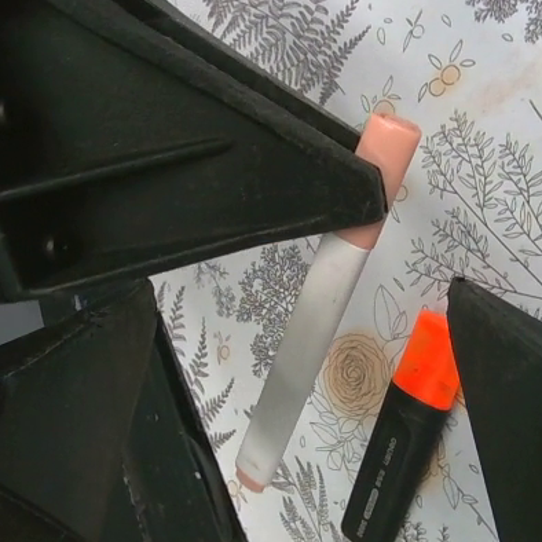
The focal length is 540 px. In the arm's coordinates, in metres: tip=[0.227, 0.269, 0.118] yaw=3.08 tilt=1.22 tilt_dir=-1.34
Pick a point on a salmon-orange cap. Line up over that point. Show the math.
Salmon-orange cap: at (425, 374)
Where the gripper would land: (300, 292)
Offset right in the picture ≈ -0.010 m (measured parallel to the ground, though from here the point appears right of the landing spot)
Offset up in the picture ≈ -0.025 m
Picture right, in the arm's axes = (cos(yaw), sin(yaw)) = (cos(3.08), sin(3.08)) = (-0.998, 0.062)
Picture up, in the arm's axes = (-sin(yaw), cos(yaw)) = (-0.062, -0.998)
Move = offset right × picture right + offset up × picture up = -0.010 × (-0.998, 0.062) + (-0.025) × (-0.062, -0.998) = (0.012, 0.024) m
New position = tip + move = (0.227, 0.269) + (0.012, 0.024) = (0.239, 0.293) m
Distance to move = √(0.012² + 0.024²) = 0.027 m
Already lined up (within 0.02 m)? 0.027 ≥ 0.02, so no
